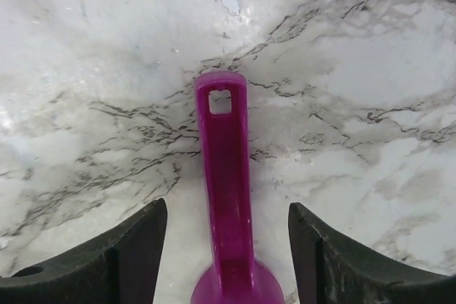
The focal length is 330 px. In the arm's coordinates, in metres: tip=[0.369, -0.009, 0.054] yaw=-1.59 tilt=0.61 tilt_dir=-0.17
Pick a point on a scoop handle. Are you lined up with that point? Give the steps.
Scoop handle: pixel (222, 132)
Going straight down, the gripper lands at: (224, 199)
Gap right in the image ≈ 0.000 m
Gap up in the image ≈ 0.034 m
Image right, in the arm's axes = (cos(yaw), sin(yaw)) = (cos(-1.59), sin(-1.59)) = (-0.019, -1.000)
Image up, in the arm's axes = (-sin(yaw), cos(yaw)) = (1.000, -0.019)
Move = gap right * image right + gap up * image up = 0.000 * (-0.019, -1.000) + 0.034 * (1.000, -0.019) = (0.034, -0.001) m
New position = tip + move = (0.369, -0.009) + (0.034, -0.001) = (0.403, -0.010) m
Distance to move = sqrt(0.034^2 + (-0.001)^2) = 0.034 m
Lined up (within 0.02 m)? 0.034 >= 0.02, so no
